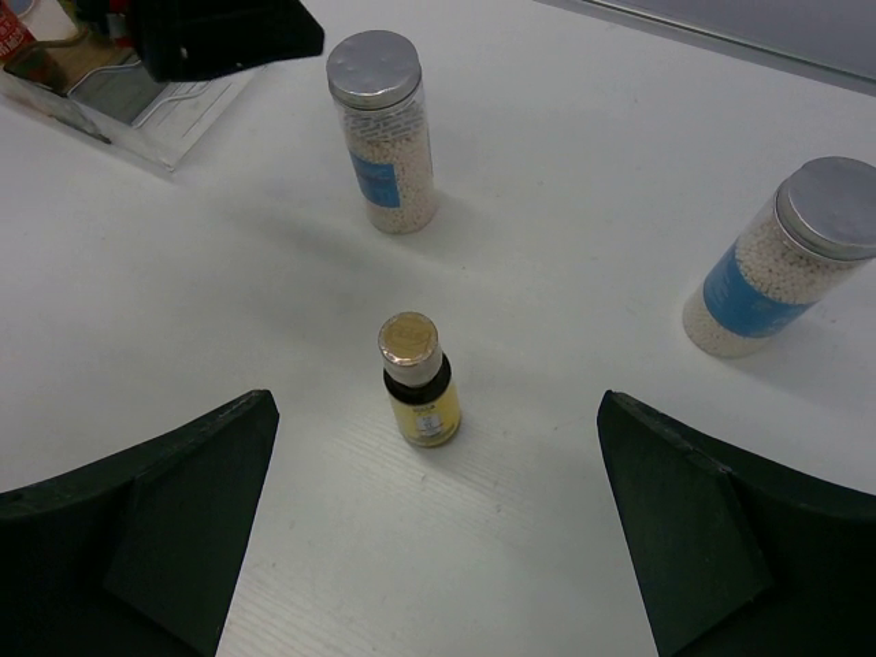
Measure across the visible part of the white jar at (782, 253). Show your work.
Actual size ≈ 5.8 cm
Opposite edges: (756, 219), (818, 299)
Apparent size = √((818 − 756)² + (299 − 219)²) = 101 px
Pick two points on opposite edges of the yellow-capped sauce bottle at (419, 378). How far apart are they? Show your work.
Actual size ≈ 3.4 cm
Opposite edges: (388, 389), (451, 369)
Apparent size = √((451 − 388)² + (389 − 369)²) = 66 px
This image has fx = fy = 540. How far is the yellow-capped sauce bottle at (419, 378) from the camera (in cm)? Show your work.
Depth = focal length × actual size / apparent size = 540 × 3.4 / 66 = 27.8 cm
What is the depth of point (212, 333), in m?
0.421
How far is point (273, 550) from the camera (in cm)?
35.3
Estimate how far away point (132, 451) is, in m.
0.099
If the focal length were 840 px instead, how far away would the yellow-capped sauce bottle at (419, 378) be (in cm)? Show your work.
Depth = focal length × actual size / apparent size = 840 × 3.4 / 66 = 43.3 cm
